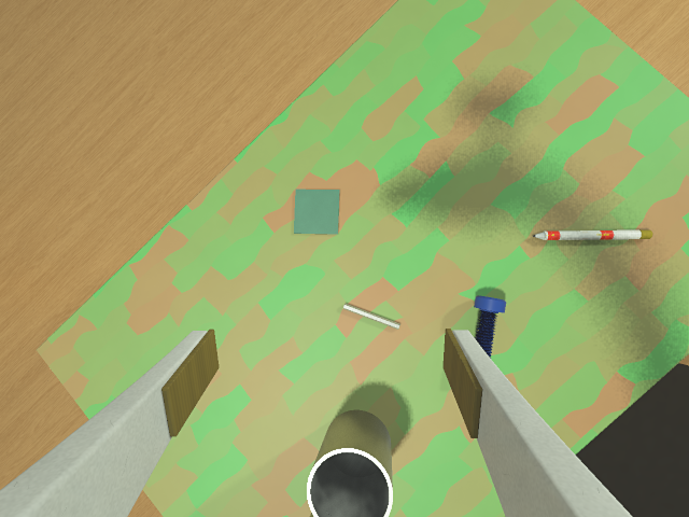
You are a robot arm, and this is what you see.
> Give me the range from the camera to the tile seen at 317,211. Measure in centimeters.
43.6 centimeters.
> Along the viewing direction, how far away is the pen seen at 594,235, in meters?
0.395 meters.
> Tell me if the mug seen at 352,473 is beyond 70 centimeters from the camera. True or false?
False.
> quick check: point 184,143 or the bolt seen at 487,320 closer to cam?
The bolt seen at 487,320.
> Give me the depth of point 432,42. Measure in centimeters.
43.7 centimeters.
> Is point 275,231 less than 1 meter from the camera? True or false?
True.
